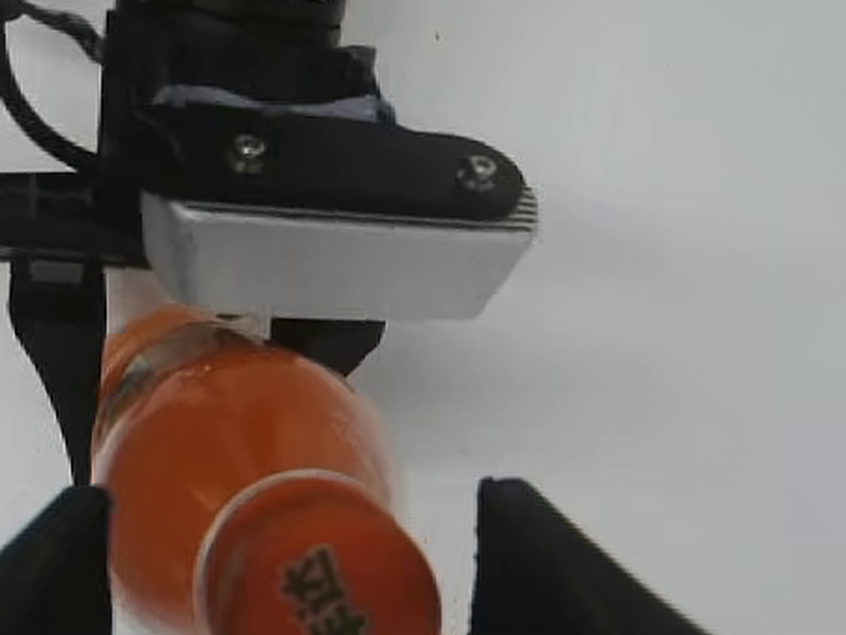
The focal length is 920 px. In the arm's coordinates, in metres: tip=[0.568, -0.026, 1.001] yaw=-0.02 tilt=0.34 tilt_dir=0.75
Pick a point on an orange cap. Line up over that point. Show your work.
Orange cap: pixel (334, 628)
Spot straight below the gripper: (300, 553)
Gap right in the picture ≈ 0.001 m
Gap up in the picture ≈ -0.007 m
Picture right, in the arm's axes = (cos(yaw), sin(yaw)) = (cos(-0.02), sin(-0.02)) = (1.000, -0.020)
Picture up, in the arm's axes = (-sin(yaw), cos(yaw)) = (0.020, 1.000)
Move = gap right * picture right + gap up * picture up = 0.001 * (1.000, -0.020) + (-0.007) * (0.020, 1.000) = (0.001, -0.007) m
Goal = tip + move = (0.568, -0.026) + (0.001, -0.007) = (0.569, -0.033) m
Distance to move = sqrt(0.001^2 + (-0.007)^2) = 0.007 m
Lined up to begin with (within 0.02 m)? 0.007 < 0.02, so yes
